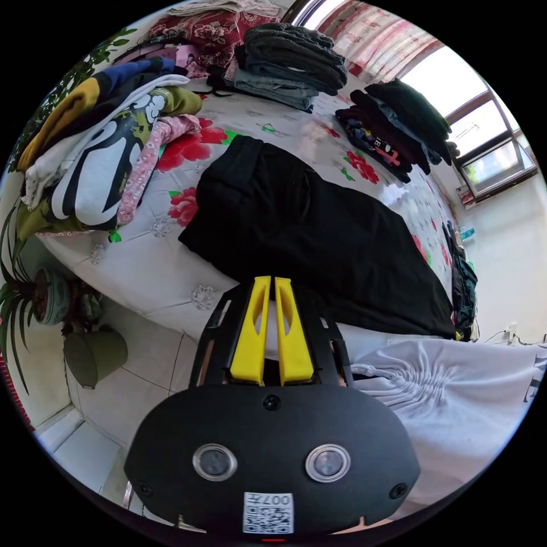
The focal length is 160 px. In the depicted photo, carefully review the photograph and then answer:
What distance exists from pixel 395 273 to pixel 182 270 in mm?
507

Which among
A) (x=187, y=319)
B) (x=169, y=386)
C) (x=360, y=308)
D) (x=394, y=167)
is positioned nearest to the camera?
(x=187, y=319)

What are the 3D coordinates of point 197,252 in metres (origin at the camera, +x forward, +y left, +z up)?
(0.236, 0.124, 0.041)

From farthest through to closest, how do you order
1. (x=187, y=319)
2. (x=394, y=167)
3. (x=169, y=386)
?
(x=169, y=386) > (x=394, y=167) > (x=187, y=319)

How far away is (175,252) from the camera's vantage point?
0.233 metres

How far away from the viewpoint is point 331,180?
403 millimetres

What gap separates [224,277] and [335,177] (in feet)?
1.441

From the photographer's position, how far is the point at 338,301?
30.8 cm

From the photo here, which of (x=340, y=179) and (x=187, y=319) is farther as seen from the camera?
(x=340, y=179)

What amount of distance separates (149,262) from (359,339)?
1.475 ft

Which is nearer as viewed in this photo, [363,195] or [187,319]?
[187,319]

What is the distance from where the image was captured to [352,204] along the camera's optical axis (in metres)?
0.358

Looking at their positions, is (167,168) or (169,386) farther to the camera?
(169,386)

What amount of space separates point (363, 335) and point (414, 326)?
0.883 feet

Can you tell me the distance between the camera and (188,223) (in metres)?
0.250

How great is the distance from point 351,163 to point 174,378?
1.602 metres

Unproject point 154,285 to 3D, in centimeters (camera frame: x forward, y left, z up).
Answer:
(21.5, 19.6, -1.0)

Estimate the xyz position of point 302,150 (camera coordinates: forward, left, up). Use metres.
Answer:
(0.393, -0.081, 0.388)

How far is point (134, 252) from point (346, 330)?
1.434 feet

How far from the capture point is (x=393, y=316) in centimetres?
36.7

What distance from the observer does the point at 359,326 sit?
32.8 cm

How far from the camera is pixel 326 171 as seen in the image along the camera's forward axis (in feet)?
1.334

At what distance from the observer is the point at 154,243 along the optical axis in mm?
222
